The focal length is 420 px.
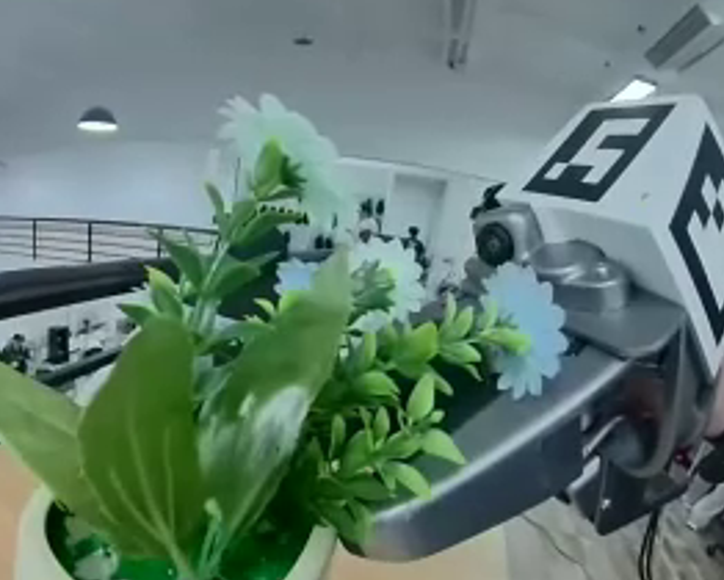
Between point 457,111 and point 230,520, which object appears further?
point 457,111

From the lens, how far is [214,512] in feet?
0.271

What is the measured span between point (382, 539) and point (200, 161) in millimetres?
6633

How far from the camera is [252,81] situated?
224.28 inches

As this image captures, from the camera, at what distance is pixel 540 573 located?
179.0 centimetres

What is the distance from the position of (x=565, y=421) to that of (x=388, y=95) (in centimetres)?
620.2

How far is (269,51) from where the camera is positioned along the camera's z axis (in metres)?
5.539

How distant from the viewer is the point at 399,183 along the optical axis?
7.265 m

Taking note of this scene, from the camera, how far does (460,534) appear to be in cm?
11.0

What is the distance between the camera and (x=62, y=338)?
20.414 ft

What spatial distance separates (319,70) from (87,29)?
2933 mm

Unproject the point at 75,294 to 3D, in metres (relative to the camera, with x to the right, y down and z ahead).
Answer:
(-0.565, -0.021, 0.729)

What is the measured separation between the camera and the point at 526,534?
2.087 m

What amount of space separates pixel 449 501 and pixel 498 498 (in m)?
0.016

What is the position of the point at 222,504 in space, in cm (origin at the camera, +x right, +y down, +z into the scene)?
(-2.9, 4.8, 8.4)

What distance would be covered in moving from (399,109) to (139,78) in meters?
3.549

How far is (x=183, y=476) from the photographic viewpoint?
81 mm

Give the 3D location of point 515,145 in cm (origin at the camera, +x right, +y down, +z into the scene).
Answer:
(198.6, -184.3, 577.3)

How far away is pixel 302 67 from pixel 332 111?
696 millimetres
